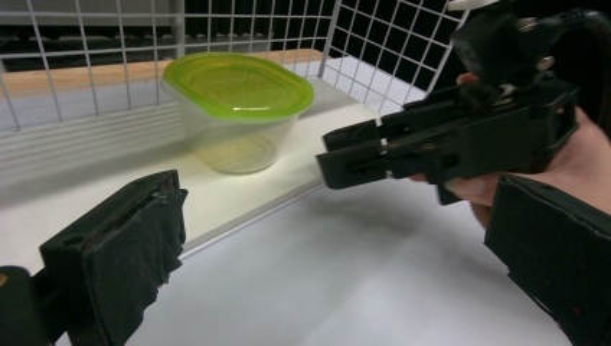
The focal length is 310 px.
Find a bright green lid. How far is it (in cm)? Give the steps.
Location: (242, 88)
Edge pixels: (173, 86), (311, 86)
Size in pixels = 311 - 173 = 138 px
Real size ~ 10.3 cm
Depth = focal length * real size / size in pixels = 310 * 10.3 / 138 = 23.1 cm
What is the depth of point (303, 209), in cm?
25.1
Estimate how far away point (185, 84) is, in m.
0.211
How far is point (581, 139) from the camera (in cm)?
16.3
